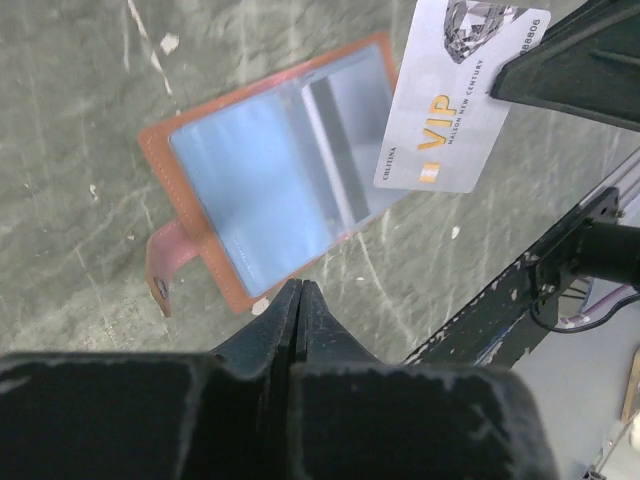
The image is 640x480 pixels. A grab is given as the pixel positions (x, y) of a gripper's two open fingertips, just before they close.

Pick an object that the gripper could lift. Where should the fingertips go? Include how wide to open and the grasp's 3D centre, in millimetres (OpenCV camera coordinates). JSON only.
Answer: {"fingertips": [[115, 294], [177, 272]], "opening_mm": 28, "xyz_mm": [-79, 19, 179]}

